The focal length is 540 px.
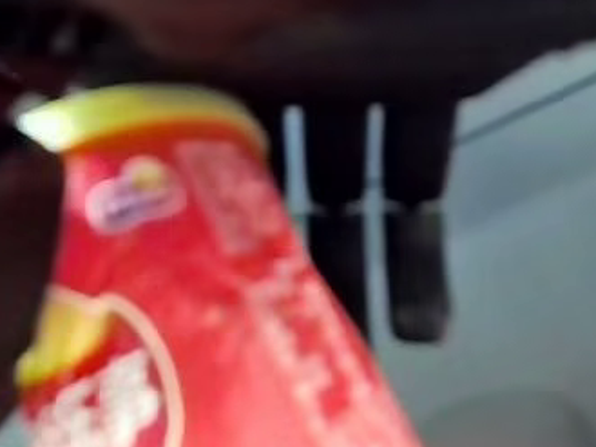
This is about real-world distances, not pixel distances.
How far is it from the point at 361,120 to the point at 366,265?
0.033 metres

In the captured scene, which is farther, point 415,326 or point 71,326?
point 415,326

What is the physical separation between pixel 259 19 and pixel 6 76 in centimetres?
3.0

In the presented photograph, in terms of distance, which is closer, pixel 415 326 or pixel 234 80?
pixel 234 80

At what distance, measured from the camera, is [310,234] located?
122 mm

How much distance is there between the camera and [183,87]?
0.255ft

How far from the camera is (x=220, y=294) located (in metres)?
0.068

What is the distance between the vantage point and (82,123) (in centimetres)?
7.2

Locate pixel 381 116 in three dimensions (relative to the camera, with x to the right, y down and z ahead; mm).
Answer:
(17, -22, 110)

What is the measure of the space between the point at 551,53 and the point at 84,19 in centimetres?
5.9

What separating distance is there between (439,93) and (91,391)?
0.063 m

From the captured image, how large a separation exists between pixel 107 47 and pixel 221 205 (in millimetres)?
23

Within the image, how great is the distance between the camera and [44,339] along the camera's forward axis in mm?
70

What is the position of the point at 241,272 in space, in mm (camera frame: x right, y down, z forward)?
(-7, 6, 70)

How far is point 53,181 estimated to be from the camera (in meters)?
0.063

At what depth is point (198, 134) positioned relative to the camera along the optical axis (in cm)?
7.6

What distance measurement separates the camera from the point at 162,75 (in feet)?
0.240

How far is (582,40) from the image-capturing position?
6.9cm

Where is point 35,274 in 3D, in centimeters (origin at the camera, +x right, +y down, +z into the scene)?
(-3.1, 0.6, 6.6)
